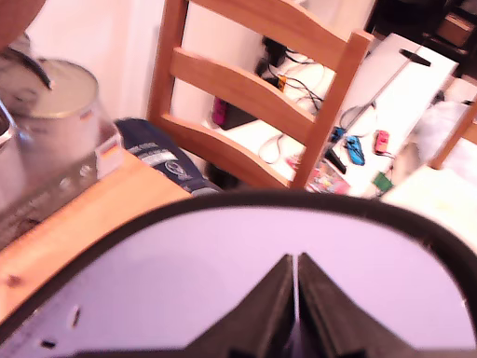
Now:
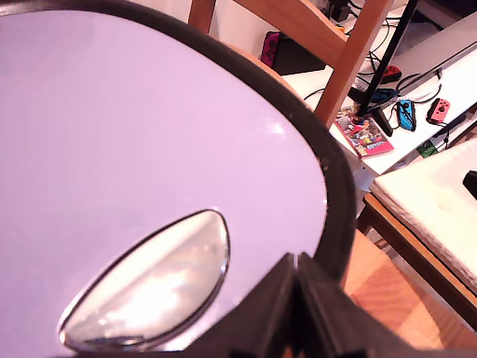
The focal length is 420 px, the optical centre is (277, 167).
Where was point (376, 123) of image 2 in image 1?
[330, 163]
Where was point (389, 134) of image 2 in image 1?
[343, 172]
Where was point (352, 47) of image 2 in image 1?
[320, 126]
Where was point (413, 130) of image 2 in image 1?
[363, 164]
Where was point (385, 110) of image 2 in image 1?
[334, 148]
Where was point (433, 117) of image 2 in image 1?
[378, 148]
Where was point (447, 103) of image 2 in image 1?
[387, 134]
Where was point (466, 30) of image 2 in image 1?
[388, 56]
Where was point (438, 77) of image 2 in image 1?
[373, 108]
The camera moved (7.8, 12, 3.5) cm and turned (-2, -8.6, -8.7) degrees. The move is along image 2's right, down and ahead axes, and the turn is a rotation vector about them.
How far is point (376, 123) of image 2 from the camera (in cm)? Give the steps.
Match in image 1: (330, 163)
Lens distortion: small
Without the rotation = (330, 163) rotated by (2, 8.6, 8.7) degrees = (397, 161)
Shift in y = 161 - 123 = 38 px
Pixels from centre = 161 - 167 = -6 px
Depth = (focal length * move down - pixels from centre * move ahead) / shift = (420 * 12 - (-6) * 3.5) / 38 = (5040 - (-21)) / 38 = 5061 / 38 = 133.2 cm
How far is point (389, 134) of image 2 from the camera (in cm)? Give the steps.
Match in image 1: (343, 172)
Lens distortion: small
Without the rotation = (343, 172) rotated by (2, 8.6, 8.7) degrees = (409, 172)
Shift in y = 172 - 134 = 38 px
Pixels from centre = 172 - 167 = 5 px
Depth = (focal length * move down - pixels from centre * move ahead) / shift = (420 * 12 - 5 * 3.5) / 38 = (5040 - 17.5) / 38 = 5022.5 / 38 = 132.2 cm
